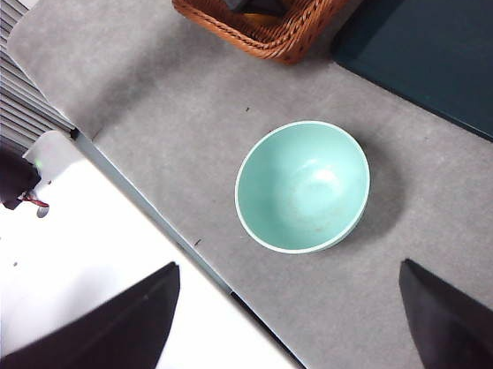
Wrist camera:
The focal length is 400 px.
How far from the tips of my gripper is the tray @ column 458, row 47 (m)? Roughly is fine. 0.35 metres.
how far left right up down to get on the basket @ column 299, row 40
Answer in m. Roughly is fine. 0.01 metres right and 0.06 metres up.
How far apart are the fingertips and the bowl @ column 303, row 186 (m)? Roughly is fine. 0.27 metres.
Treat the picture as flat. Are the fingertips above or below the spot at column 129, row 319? Above.
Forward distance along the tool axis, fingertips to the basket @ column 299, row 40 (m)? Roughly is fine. 0.31 metres.
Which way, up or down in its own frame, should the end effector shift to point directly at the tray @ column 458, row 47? Up.
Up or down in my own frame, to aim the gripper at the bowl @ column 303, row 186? Down.
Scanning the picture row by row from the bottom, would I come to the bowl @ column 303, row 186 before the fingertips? No.
